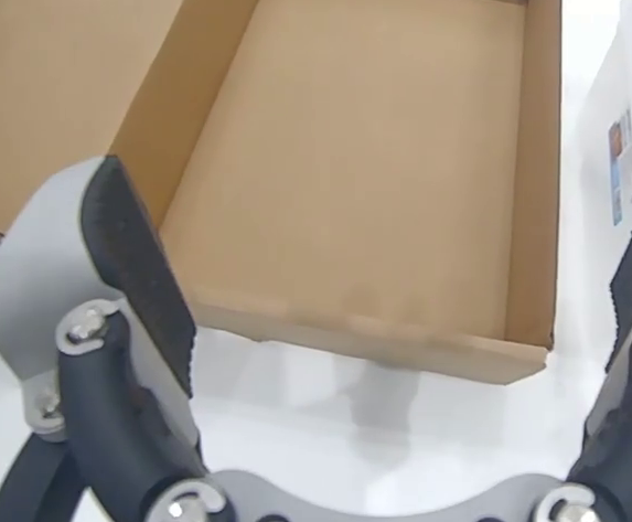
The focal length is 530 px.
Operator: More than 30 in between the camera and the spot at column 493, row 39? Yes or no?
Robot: no
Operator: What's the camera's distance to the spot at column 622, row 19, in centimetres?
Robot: approx. 25.3 cm
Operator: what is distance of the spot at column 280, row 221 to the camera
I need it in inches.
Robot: approx. 12.2 in
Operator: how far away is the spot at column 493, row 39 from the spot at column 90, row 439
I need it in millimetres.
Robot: approx. 365 mm
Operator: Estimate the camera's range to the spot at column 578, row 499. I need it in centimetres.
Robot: approx. 6.4 cm
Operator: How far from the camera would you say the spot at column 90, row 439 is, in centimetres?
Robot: approx. 7.9 cm
